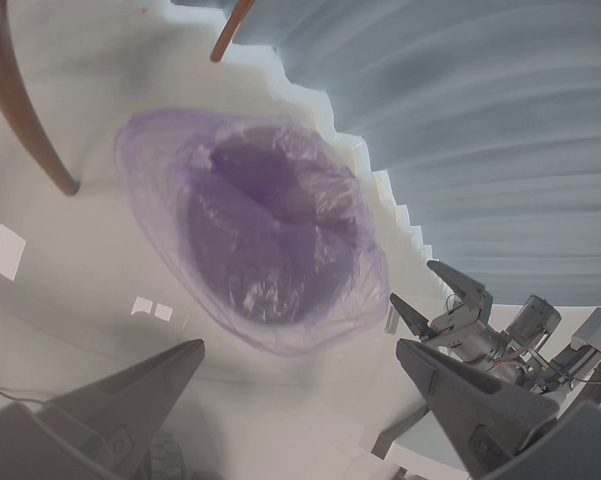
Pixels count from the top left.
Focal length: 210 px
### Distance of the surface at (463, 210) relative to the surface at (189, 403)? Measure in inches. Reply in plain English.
roughly 43.2in

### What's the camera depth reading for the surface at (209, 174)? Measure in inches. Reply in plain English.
Maybe 6.2in.

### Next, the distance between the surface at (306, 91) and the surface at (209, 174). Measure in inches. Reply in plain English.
Approximately 23.2in.

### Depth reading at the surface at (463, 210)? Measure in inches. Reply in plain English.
Approximately 28.5in.

